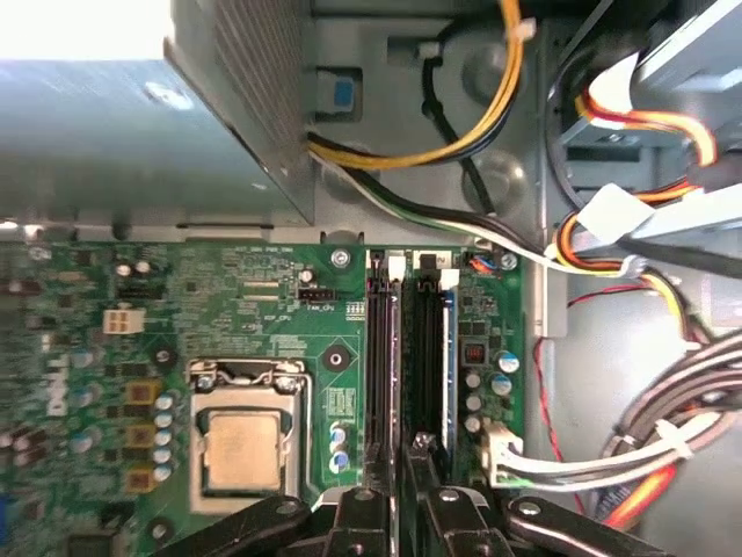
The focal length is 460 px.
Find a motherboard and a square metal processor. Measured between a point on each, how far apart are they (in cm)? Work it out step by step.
Motherboard: pixel (183, 382), depth ≈ 19.8 cm
Square metal processor: pixel (244, 438), depth ≈ 19.3 cm
Gap across the image ≈ 3.5 cm
Depth gap = 19.8 − 19.3 = 0.5 cm
Total distance = √(gap across the image² + depth gap²) = √(3.5² + 0.5²) = 3.5 cm
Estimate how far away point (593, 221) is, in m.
0.137
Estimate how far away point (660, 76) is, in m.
0.141
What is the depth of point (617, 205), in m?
0.125
